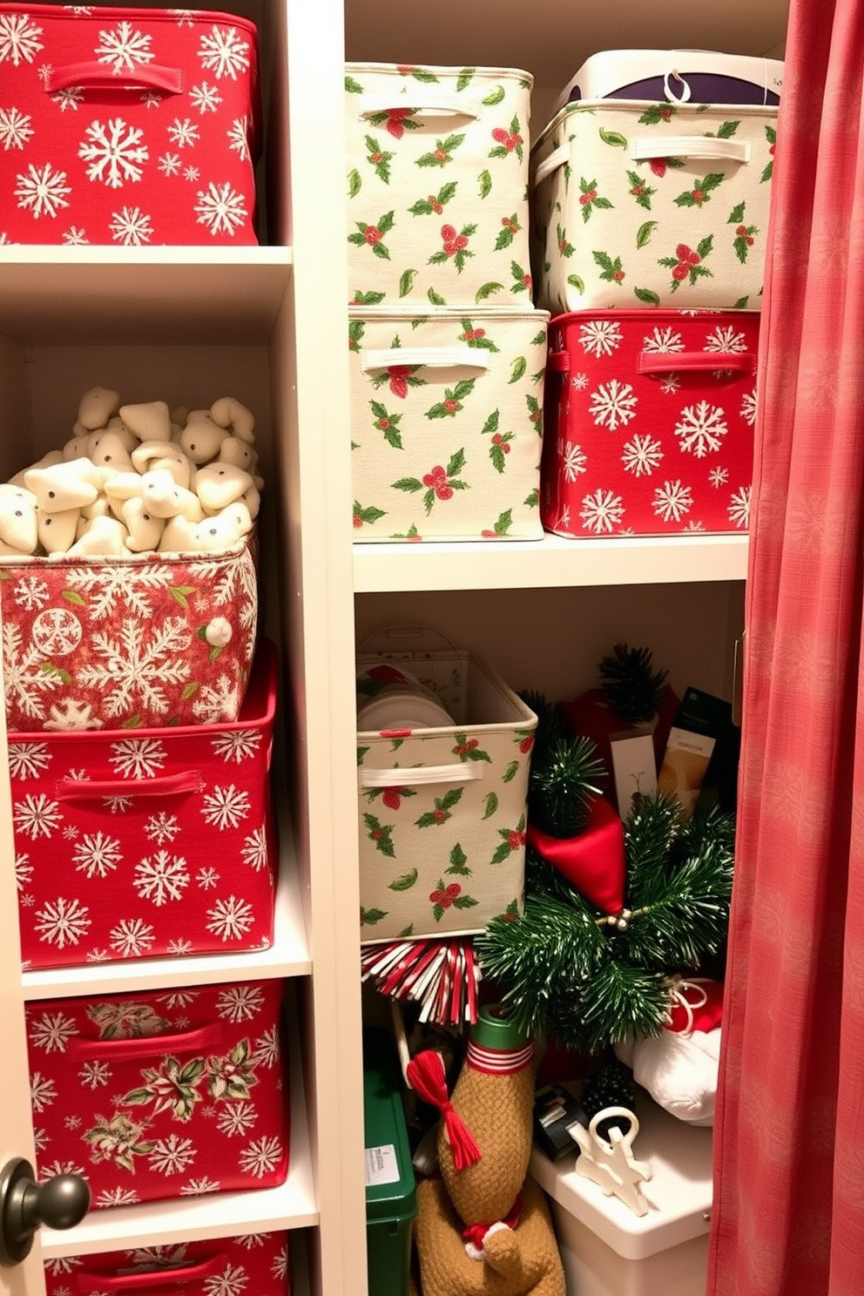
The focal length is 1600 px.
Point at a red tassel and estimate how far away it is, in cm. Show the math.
Position in the image: (436, 1096)
Endpoints: (417, 1054), (472, 1164)
Size in pixels = √((472 − 417)² + (1164 − 1054)²) = 123 px
Actual size ≈ 16.8 cm
Depth = focal length × actual size ÷ size in pixels = 1600 × 16.8 ÷ 123 = 218.5 cm
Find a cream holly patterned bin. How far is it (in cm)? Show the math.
Position in the image: (443, 805)
Endpoints: (422, 934), (469, 655)
Size in pixels = √((469 − 422)² + (934 − 655)²) = 283 px
Actual size ≈ 37.7 cm
Depth = focal length × actual size ÷ size in pixels = 1600 × 37.7 ÷ 283 = 213.1 cm
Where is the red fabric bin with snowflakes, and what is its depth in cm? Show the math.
Position in the image: (148, 837)
Endpoints: (21, 915), (270, 762)
Size in pixels = √((270 − 21)² + (915 − 762)²) = 292 px
Actual size ≈ 35.5 cm
Depth = focal length × actual size ÷ size in pixels = 1600 × 35.5 ÷ 292 = 194.5 cm
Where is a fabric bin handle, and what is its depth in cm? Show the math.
Position in the image: (128, 786)
Endpoints: (55, 791), (202, 783)
Size in pixels = √((202 − 55)² + (791 − 783)²) = 147 px
Actual size ≈ 17.7 cm
Depth = focal length × actual size ÷ size in pixels = 1600 × 17.7 ÷ 147 = 192.7 cm
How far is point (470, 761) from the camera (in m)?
2.106
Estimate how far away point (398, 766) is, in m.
2.088
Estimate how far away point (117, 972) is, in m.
1.966
